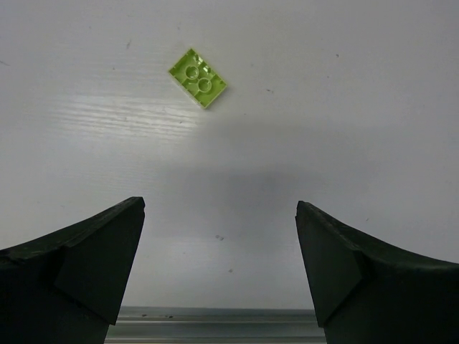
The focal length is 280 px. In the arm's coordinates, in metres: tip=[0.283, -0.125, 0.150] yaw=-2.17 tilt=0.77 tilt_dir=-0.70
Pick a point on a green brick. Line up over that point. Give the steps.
Green brick: pixel (199, 79)
Going straight down, the gripper lands at: (210, 175)
Offset right in the picture: about -0.010 m
Offset up in the picture: about 0.090 m
Picture right, in the arm's axes = (cos(yaw), sin(yaw)) = (cos(-2.17), sin(-2.17)) = (-0.564, -0.826)
Picture up, in the arm's axes = (-sin(yaw), cos(yaw)) = (0.826, -0.564)
Move = offset right * picture right + offset up * picture up = -0.010 * (-0.564, -0.826) + 0.090 * (0.826, -0.564) = (0.080, -0.042) m
New position = tip + move = (0.283, -0.125) + (0.080, -0.042) = (0.363, -0.167) m
Distance to move = sqrt(0.080^2 + (-0.042)^2) = 0.090 m
Already lined up (within 0.02 m)? 0.090 >= 0.02, so no
